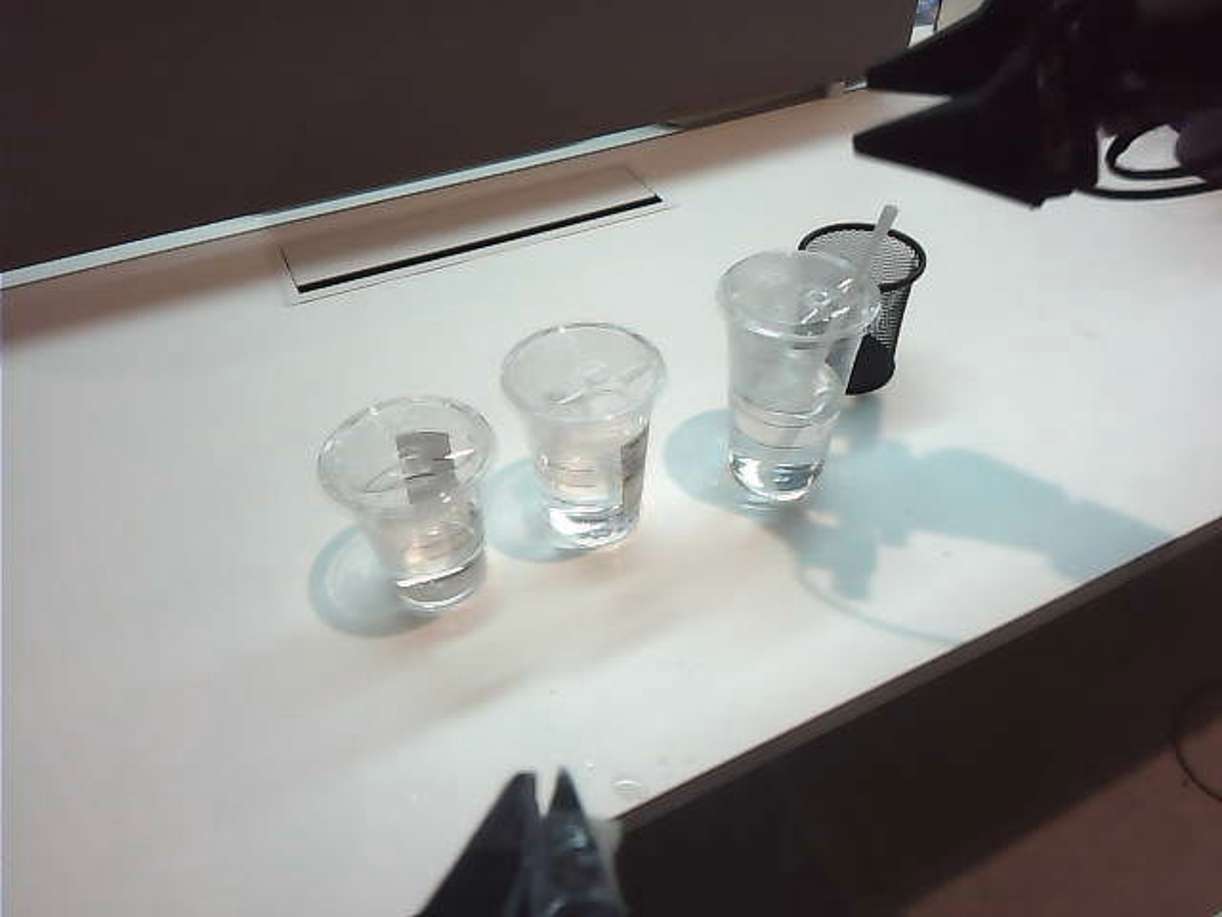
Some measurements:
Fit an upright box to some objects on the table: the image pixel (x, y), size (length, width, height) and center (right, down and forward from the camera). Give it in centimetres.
- clear plastic cup: [409, 470], [9.0, 7.5, 11.0], [-11.2, 3.4, 52.2] cm
- clear plastic cup: [585, 394], [9.0, 7.3, 12.8], [-1.4, -0.5, 54.5] cm

